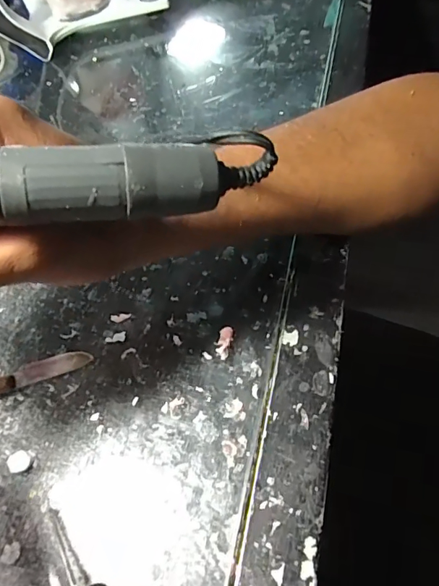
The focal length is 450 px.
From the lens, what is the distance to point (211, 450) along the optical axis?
8.88 inches

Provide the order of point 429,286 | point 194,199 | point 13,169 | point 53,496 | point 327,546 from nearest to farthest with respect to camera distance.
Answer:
point 13,169, point 194,199, point 53,496, point 327,546, point 429,286

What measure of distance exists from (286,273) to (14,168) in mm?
171

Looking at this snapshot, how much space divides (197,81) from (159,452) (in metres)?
0.322

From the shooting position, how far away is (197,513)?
0.696ft

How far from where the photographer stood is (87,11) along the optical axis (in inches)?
17.46

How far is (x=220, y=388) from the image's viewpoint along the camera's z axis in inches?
9.45

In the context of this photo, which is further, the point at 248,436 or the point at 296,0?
the point at 296,0

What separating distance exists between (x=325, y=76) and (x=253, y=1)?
18.6cm

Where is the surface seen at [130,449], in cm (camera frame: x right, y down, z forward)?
(-4.2, 7.3, 23.1)

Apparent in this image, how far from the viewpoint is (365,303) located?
109.2cm

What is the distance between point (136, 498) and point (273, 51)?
0.392 m

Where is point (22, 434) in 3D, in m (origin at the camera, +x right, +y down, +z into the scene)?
(-0.098, 0.068, 0.242)

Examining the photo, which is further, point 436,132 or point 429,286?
point 429,286

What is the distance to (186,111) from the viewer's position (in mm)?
374

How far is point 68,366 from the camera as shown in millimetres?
253

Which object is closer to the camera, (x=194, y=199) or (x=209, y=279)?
(x=194, y=199)

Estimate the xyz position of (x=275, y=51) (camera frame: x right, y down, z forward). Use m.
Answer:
(0.055, -0.238, 0.409)

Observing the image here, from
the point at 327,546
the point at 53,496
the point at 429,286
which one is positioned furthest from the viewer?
the point at 429,286

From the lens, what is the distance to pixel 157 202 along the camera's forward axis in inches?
6.25

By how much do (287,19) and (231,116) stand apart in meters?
0.175

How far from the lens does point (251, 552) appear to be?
0.667 feet

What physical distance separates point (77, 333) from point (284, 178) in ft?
0.486
